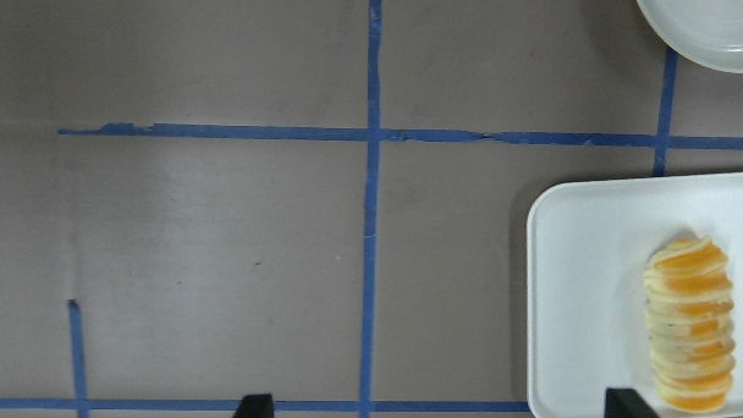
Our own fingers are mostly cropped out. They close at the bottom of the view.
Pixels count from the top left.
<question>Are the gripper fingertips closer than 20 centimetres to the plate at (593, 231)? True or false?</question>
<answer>false</answer>
